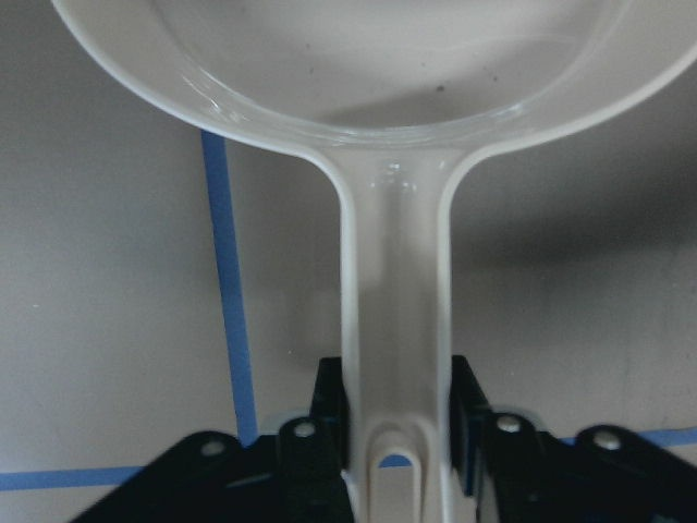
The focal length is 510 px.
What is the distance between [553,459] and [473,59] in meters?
0.142

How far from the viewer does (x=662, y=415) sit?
253mm

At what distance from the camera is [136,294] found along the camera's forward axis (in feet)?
0.768

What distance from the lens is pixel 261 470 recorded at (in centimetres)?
10.2

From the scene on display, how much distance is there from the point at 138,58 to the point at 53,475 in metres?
0.212

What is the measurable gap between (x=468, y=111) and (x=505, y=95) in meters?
0.014

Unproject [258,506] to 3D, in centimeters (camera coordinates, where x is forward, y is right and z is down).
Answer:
(9.7, -1.9, 4.7)

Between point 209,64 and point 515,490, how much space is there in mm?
166

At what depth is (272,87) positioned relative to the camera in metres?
0.188

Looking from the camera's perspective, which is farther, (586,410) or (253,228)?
(586,410)

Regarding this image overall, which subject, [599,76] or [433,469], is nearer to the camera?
[433,469]

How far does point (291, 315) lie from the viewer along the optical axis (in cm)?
23.8

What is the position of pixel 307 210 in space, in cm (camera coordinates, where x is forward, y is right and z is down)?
(22.8, -2.2, -2.2)

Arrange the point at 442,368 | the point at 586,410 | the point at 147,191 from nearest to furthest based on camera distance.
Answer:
the point at 442,368 → the point at 147,191 → the point at 586,410

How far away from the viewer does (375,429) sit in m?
0.144

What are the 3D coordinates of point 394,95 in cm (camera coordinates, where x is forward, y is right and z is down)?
(19.1, 1.4, -6.2)

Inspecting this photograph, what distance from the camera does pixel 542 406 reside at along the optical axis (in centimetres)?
25.0

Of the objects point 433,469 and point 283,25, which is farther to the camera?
point 283,25

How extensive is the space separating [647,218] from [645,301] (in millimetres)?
40

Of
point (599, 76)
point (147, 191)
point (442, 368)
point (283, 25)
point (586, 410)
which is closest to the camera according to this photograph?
point (442, 368)

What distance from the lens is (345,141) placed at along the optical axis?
168 millimetres

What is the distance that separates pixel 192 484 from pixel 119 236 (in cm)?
16.4

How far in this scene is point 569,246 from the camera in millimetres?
234
